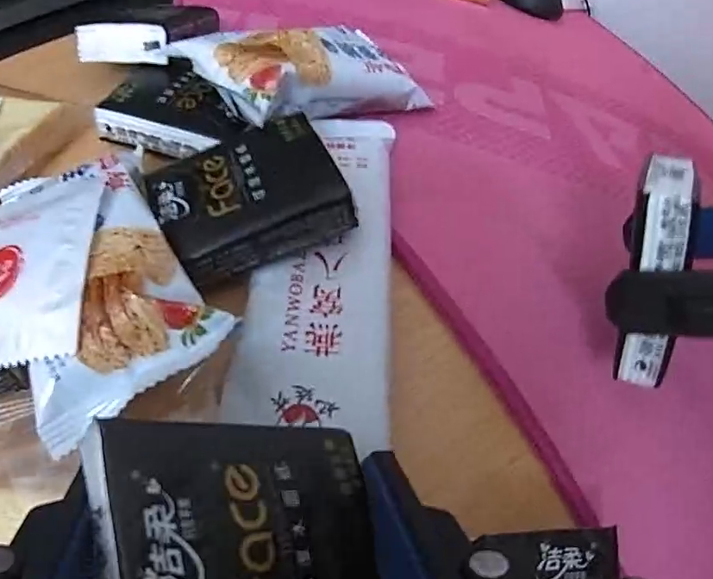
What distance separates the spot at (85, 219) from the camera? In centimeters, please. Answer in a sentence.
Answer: The spot at (85, 219) appears at a camera distance of 13.5 cm.
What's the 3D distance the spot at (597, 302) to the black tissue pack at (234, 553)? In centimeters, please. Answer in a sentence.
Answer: The vector from the spot at (597, 302) to the black tissue pack at (234, 553) has a length of 17.1 cm.
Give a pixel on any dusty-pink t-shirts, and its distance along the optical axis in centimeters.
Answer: I can't find the dusty-pink t-shirts in this picture.
